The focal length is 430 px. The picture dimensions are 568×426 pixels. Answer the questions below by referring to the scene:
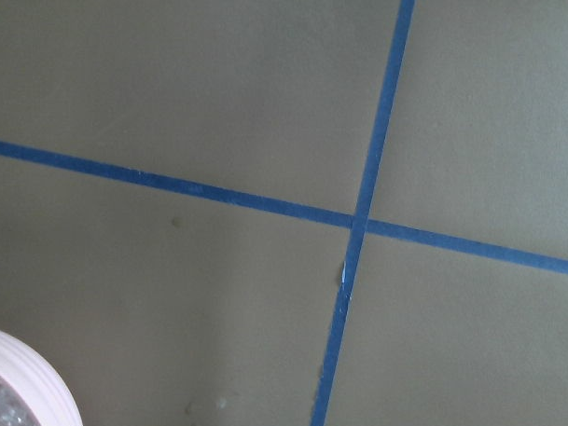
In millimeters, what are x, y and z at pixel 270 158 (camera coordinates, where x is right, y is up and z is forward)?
(-10, 40, 312)

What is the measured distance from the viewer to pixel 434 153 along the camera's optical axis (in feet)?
1.04

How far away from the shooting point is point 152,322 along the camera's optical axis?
311 mm

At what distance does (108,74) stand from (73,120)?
0.04m

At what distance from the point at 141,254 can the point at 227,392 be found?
0.389 feet

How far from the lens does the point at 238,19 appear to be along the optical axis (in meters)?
0.31

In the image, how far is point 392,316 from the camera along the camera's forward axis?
12.55 inches

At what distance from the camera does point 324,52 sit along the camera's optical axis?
1.021ft

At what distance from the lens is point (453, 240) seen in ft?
1.05

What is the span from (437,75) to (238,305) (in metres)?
0.22

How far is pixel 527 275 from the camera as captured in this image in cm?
32.3

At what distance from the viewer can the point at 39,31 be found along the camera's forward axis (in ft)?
0.99

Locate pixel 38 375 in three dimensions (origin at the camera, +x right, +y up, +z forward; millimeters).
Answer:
(-137, -91, 238)

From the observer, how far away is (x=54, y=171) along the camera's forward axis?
1.001 feet

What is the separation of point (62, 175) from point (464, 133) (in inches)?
11.49

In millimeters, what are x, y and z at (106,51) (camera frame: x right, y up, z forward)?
(-125, 114, 304)

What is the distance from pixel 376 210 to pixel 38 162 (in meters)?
0.24

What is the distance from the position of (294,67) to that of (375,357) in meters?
0.22
